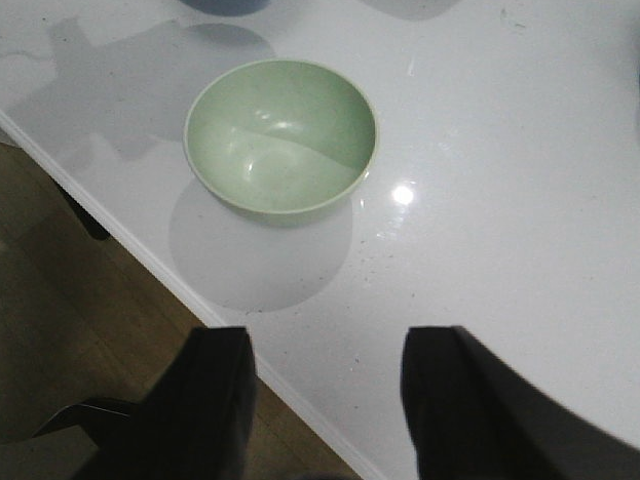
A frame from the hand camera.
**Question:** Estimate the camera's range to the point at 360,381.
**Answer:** 33.1 centimeters from the camera.

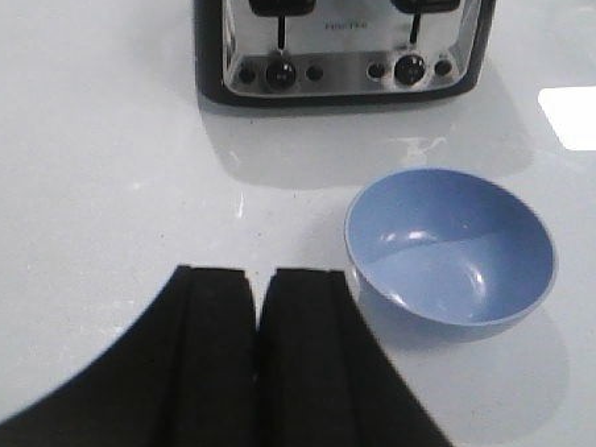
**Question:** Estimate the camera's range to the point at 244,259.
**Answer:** 48.5 centimeters from the camera.

